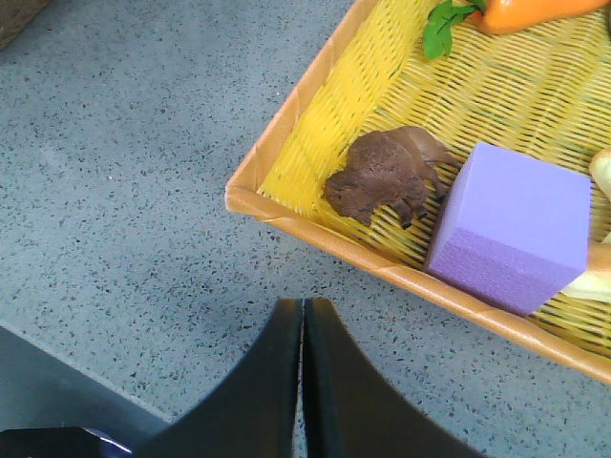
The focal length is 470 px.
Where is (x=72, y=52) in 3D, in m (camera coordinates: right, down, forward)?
(-0.170, -0.123, 0.351)

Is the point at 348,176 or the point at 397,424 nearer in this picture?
the point at 397,424

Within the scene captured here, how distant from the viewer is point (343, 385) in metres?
0.076

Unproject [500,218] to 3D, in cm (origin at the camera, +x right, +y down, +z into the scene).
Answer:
(9.5, 0.0, 22.6)

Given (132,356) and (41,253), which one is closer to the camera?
(132,356)

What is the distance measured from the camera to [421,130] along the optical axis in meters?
0.297

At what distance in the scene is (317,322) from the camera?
99 mm

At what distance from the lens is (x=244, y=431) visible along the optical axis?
62 mm

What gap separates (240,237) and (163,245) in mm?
47

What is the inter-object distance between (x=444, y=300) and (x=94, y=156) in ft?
0.798

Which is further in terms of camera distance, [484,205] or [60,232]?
[60,232]

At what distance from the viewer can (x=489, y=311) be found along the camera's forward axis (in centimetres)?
19.8

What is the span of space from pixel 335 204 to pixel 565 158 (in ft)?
0.547

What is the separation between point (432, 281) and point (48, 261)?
0.225 meters

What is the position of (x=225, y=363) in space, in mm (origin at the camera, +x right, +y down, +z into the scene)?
(-43, 81, 262)

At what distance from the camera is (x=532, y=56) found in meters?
0.357

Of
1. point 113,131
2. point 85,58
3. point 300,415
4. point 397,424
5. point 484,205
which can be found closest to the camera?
point 397,424

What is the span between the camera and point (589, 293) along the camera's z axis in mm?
262

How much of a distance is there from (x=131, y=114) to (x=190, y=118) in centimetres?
4.1

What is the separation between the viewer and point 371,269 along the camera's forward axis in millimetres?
204

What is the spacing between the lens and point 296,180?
25.9 cm

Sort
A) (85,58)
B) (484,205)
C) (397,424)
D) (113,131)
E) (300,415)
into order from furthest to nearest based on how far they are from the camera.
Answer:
(85,58), (113,131), (484,205), (300,415), (397,424)

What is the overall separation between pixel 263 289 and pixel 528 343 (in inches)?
5.64
